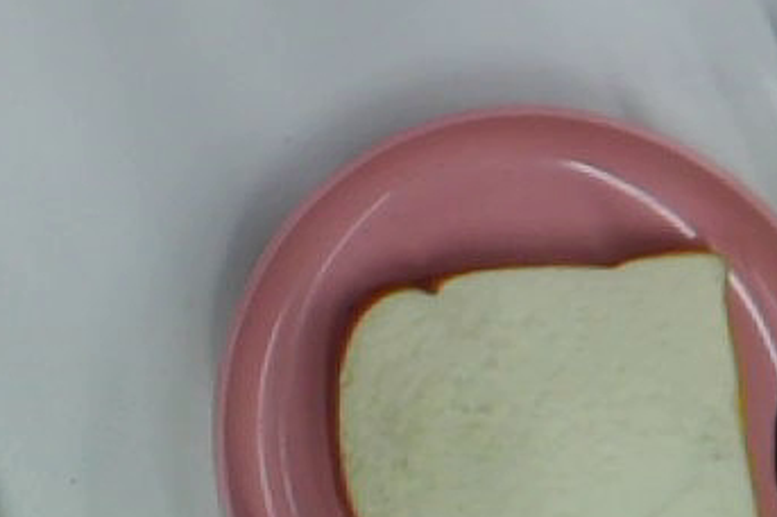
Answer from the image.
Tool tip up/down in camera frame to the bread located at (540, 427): down
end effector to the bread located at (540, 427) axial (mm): 186
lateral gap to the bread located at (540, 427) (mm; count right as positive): +56
